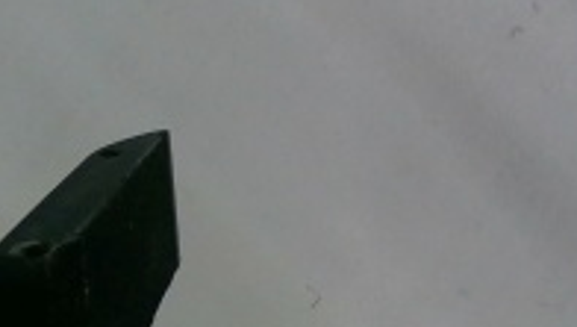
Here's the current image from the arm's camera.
I need the actual distance from pixel <501, 169> to pixel <148, 66>, not the on-screen one. (in millimeters) Leave out the unit.
=> 128
How far is pixel <410, 101> from me, looking through this camera? (in millimeters) Leave out the unit.
=> 214
camera to pixel <101, 254> distance pls
(in millimeters) Leave out the unit.
=> 79
What's the straight distance from pixel <101, 254> over to pixel <410, 101>? (in millimeters) Leave out the unit.
=> 153
Give the depth of pixel <501, 169> relative to the camera. (in millimeters) Leave out the unit.
=> 212
I need to know: is pixel <304, 210> over 400 millimeters from the camera? Write 1 for yes and 0 for no.
=> 0
